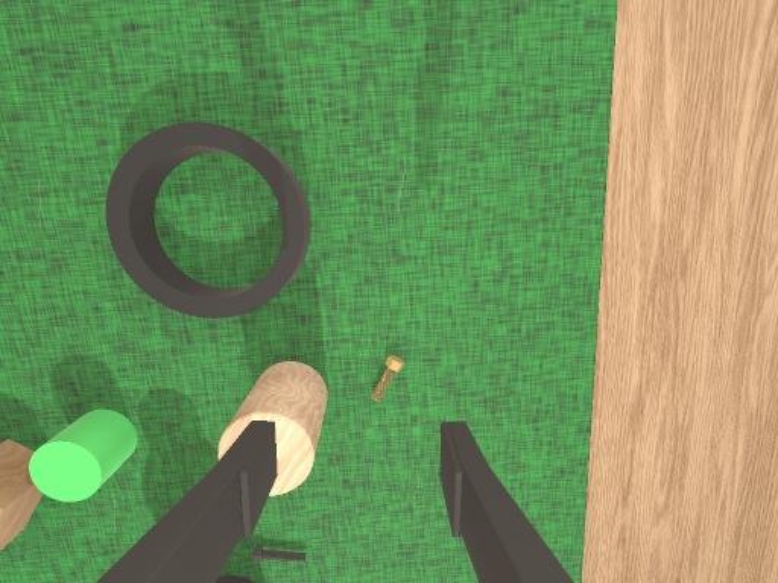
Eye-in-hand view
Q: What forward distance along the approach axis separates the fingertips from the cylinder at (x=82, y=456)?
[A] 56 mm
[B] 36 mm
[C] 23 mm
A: A
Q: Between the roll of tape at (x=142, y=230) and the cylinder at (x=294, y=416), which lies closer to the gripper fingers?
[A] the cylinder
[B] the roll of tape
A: A
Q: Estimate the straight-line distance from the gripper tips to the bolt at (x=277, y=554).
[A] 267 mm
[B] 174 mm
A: B
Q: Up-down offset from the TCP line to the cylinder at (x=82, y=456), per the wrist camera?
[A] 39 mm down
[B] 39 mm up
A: A
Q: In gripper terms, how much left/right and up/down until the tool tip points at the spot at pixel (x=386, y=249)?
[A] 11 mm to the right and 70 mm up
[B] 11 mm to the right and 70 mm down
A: A
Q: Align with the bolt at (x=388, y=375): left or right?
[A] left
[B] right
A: B
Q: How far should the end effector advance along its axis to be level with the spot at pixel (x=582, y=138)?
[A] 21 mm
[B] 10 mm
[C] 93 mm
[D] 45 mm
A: C
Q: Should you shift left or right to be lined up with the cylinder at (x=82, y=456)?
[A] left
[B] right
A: A
